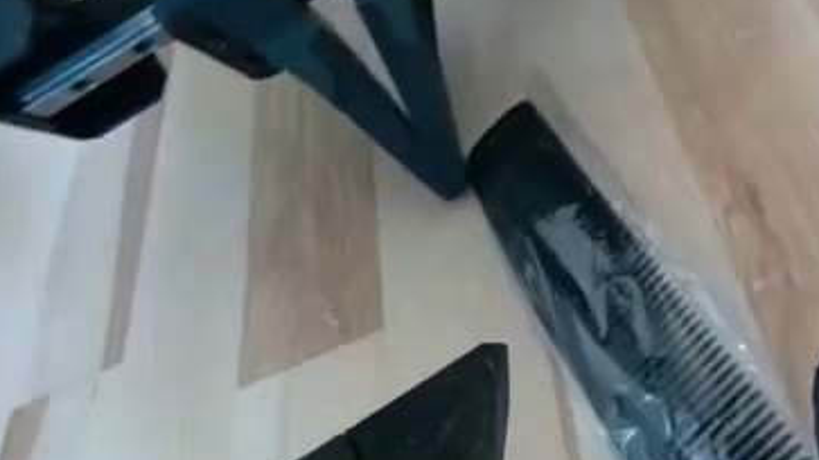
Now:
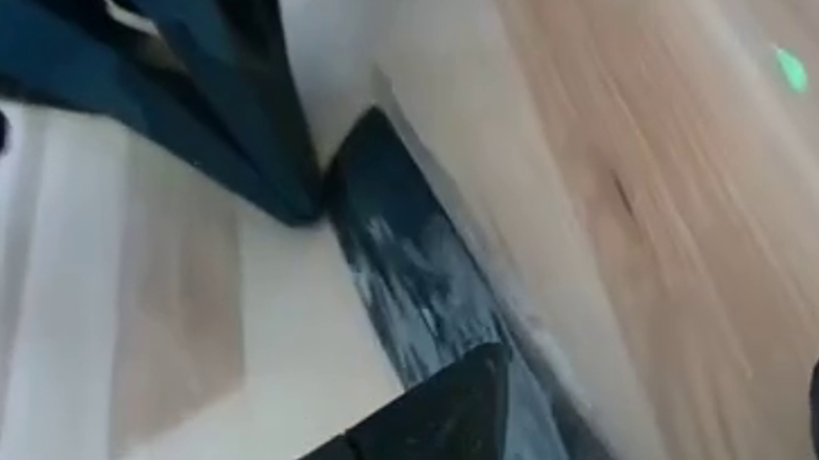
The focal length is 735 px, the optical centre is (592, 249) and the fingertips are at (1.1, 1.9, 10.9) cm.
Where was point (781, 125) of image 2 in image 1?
out of view
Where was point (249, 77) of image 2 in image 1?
[424, 61]
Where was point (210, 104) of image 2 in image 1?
[389, 80]
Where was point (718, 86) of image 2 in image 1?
out of view
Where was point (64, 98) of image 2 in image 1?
[265, 57]
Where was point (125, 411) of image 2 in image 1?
[256, 344]
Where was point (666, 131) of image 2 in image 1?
[796, 153]
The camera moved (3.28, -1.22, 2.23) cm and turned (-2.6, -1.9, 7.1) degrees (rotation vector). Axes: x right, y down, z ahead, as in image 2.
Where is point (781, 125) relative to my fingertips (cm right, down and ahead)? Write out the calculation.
Match in image 1: out of view, so can't triangulate
Depth by eye ≈ 12.5 cm
Right of the camera = (x − centre x) × depth ÷ focal length = (781 − 592) × 12.5 ÷ 735 = 3.2 cm
Down from the camera = (y − centre y) × depth ÷ focal length = (125 − 249) × 12.5 ÷ 735 = -2.1 cm
From the fingertips = (right, down, depth) − fingertips = (3.2, -2.1, 12.5) − (1.1, 1.9, 10.9) = (2.1, -4.0, 1.6) cm
Would the fingertips close on that exact spot? no
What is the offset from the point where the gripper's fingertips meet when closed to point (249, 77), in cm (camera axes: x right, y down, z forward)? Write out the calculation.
Match in image 1: (424, 61)
Lens distortion: small
Without the rotation = (424, 61) rotated by (2.6, 1.9, -7.1) degrees = (424, 48)
Shift in x = 424 − 249 = 175 px
Pixels from centre = 424 − 592 = -168 px
Depth = (focal length × move right − pixels from centre × move ahead) ÷ shift = (735 × 3.28 − (-168) × 2.23) ÷ 175 = (2410.8 − (-374.64)) ÷ 175 = 2785.44 ÷ 175 = 15.9 cm
Right of the camera = (x − centre x) × depth ÷ focal length = (249 − 592) × 15.9 ÷ 735 = -7.4 cm
Down from the camera = (y − centre y) × depth ÷ focal length = (77 − 249) × 15.9 ÷ 735 = -3.7 cm
From the fingertips = (right, down, depth) − fingertips = (-7.4, -3.7, 15.9) − (1.1, 1.9, 10.9) = (-8.5, -5.6, 5.0) cm
Would the fingertips close on that exact spot? no
